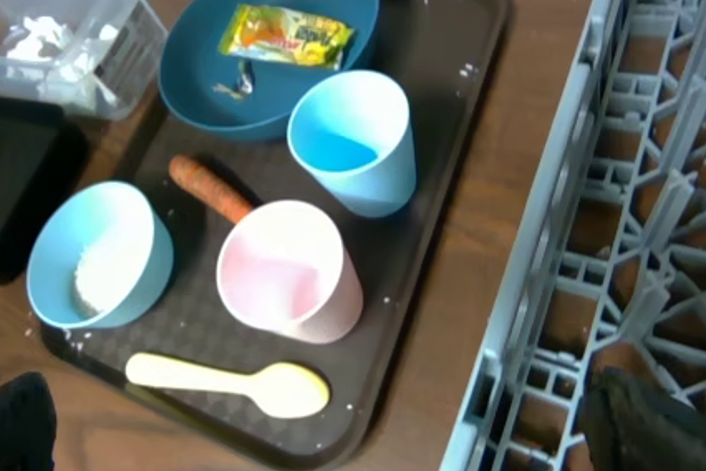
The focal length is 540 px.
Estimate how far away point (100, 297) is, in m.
0.445
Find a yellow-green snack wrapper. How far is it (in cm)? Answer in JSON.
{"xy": [274, 33], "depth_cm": 47.2}
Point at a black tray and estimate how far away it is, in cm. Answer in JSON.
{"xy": [443, 12], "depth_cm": 44.8}
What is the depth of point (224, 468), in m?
0.352
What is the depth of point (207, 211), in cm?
44.7
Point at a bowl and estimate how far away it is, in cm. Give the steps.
Position in the image: (108, 214)
Edges: (43, 320), (152, 211)
Apparent size = √((152 − 43)² + (320 − 211)²) = 154 px
True size ≈ 11.6 cm
Depth = focal length × true size / apparent size = 540 × 11.6 / 154 = 40.7 cm
